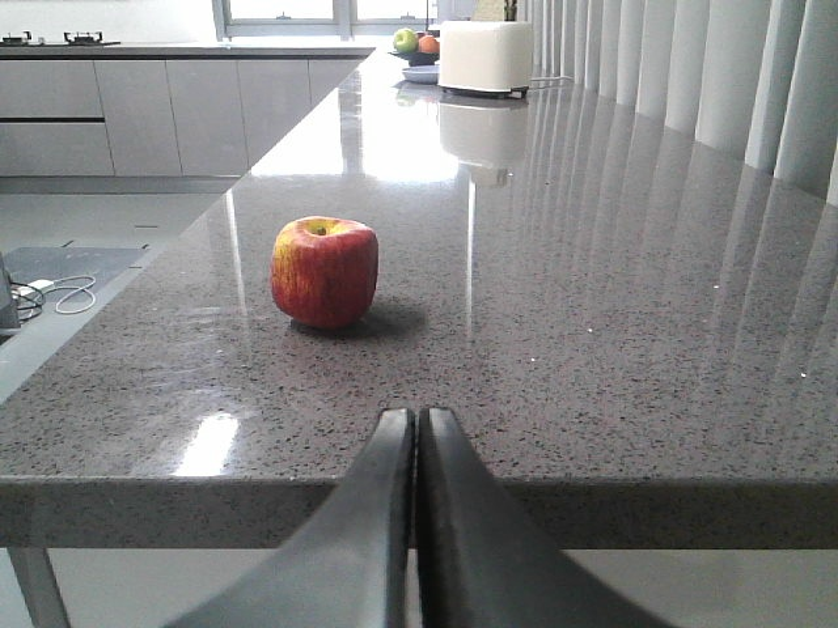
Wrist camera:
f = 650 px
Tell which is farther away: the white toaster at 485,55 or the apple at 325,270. the white toaster
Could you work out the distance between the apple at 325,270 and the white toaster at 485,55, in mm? 1250 mm
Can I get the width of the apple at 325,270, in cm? 6.7 cm
